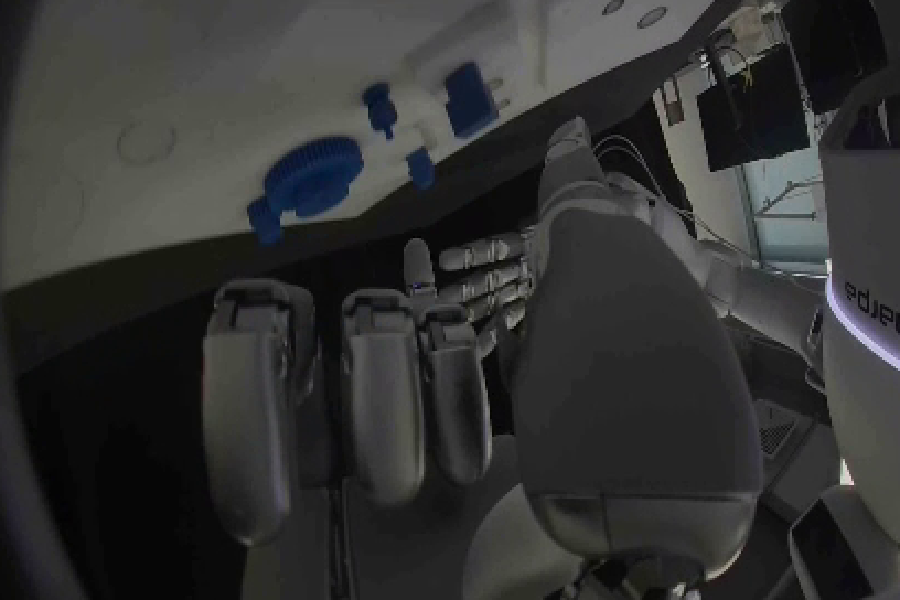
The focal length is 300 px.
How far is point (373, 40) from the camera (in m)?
0.10
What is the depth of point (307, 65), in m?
0.09
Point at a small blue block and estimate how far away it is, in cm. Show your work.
Position in the image: (468, 109)
Edge pixels: (449, 109), (489, 89)
Size in the image = sqrt((489 - 449)^2 + (109 - 89)^2) = 45 px
Physical size ≈ 2.0 cm
Distance = focal length * physical size / size in the image = 300 * 2.0 / 45 = 13.3 cm
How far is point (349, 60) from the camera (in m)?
0.10
